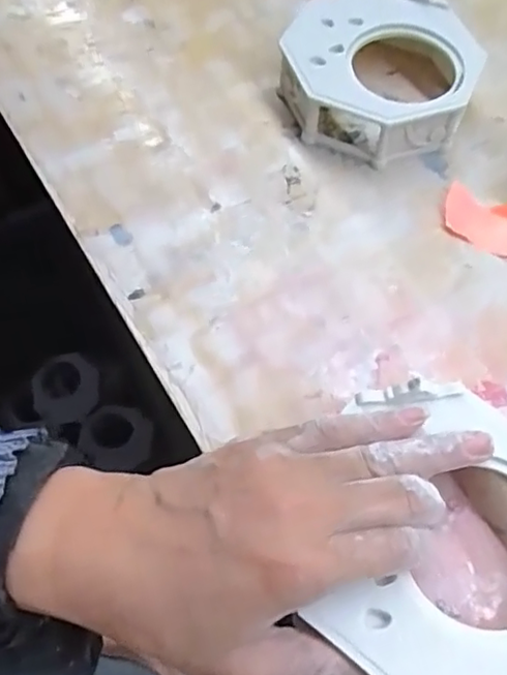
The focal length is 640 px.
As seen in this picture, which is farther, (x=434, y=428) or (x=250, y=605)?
(x=434, y=428)

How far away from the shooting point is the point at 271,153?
1.267 feet

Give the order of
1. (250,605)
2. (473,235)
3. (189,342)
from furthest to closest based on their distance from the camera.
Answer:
(473,235), (189,342), (250,605)

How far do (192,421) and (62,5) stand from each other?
0.316 metres

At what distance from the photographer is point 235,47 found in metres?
0.437

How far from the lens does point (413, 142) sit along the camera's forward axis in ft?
1.240

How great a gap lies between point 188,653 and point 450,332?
0.197 m

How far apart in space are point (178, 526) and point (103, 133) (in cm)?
25.9

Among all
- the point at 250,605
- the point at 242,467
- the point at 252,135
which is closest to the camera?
the point at 250,605

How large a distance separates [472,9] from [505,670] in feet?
1.441

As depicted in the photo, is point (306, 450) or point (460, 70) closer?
point (306, 450)

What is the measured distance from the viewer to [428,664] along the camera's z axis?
0.733 feet

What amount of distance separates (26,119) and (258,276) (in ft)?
0.599

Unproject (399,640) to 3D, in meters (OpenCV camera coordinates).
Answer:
(0.053, 0.109, 0.227)

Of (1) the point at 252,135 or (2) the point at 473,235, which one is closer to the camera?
(2) the point at 473,235

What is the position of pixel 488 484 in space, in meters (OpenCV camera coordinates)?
(0.107, 0.067, 0.287)

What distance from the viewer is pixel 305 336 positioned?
12.83 inches

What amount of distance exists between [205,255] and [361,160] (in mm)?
116

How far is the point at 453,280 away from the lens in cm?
34.4

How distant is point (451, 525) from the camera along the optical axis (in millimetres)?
281

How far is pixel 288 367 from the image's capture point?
31.7 cm

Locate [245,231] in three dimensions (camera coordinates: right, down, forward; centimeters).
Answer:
(-0.4, -5.8, 35.4)

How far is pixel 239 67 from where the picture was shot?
16.85 inches
